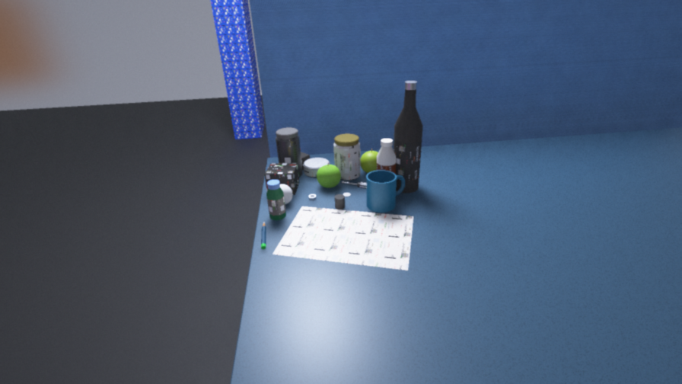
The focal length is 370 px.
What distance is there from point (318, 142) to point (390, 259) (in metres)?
0.813

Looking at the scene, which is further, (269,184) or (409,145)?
(409,145)

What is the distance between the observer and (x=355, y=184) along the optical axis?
3.568ft

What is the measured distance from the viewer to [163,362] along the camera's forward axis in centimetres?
144.9

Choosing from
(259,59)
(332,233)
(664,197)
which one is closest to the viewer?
(332,233)

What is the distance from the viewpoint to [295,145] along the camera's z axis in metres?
1.101

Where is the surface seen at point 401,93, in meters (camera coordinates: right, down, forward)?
(0.236, -0.385, 1.443)

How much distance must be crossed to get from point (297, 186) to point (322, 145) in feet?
1.465

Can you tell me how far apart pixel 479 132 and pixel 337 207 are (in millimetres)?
880

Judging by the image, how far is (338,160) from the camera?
1.103 metres

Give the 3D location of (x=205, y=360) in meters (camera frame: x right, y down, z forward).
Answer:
(-0.533, 0.661, 1.448)

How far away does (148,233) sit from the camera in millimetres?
2251

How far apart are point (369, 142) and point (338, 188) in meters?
0.495

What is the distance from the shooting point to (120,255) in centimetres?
206.5

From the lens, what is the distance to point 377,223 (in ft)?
3.003

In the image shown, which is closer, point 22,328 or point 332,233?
point 332,233

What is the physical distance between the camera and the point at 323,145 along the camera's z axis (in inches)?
59.36
